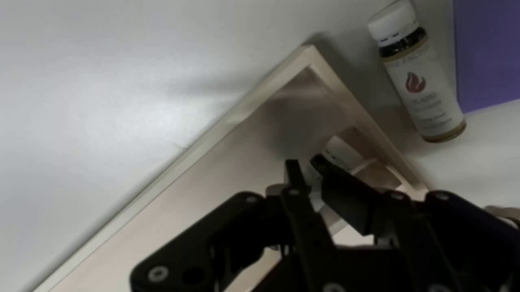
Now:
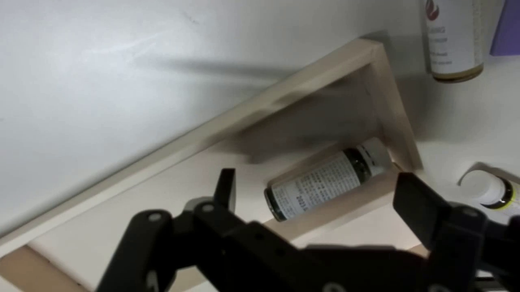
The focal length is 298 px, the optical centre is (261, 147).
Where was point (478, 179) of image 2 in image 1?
hidden
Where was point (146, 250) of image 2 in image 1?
on the gripper
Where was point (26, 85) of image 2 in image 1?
[65, 223]
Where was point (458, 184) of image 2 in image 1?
hidden
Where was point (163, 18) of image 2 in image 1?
[159, 152]
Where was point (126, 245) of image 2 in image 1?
on the gripper
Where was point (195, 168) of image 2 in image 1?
hidden
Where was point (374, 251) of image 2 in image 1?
on the gripper
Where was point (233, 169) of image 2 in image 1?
on the gripper
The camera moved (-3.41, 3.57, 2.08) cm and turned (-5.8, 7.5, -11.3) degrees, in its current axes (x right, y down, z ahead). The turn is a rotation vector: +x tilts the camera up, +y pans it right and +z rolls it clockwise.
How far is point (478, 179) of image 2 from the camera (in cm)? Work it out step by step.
Match in image 1: hidden, so can't triangulate
Estimated depth: about 20.5 cm
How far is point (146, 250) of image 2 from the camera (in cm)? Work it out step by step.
Match in image 1: it moves with the camera, so can't triangulate
Estimated depth: about 9.0 cm
